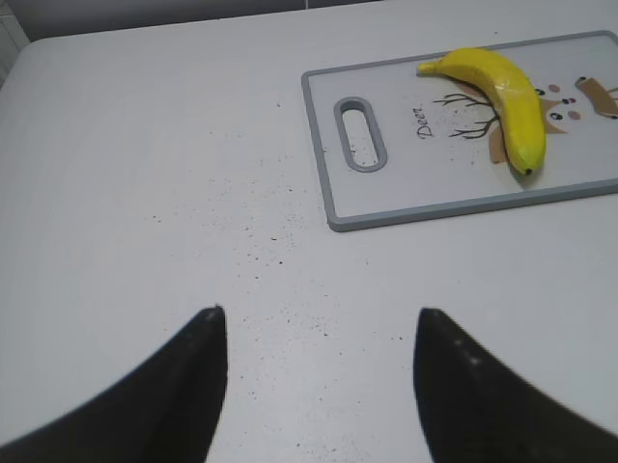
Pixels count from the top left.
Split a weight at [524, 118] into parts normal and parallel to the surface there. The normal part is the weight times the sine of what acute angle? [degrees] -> Around 81 deg
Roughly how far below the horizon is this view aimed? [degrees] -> Around 54 deg
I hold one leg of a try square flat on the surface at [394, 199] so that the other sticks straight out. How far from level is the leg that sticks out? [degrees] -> Around 89 deg
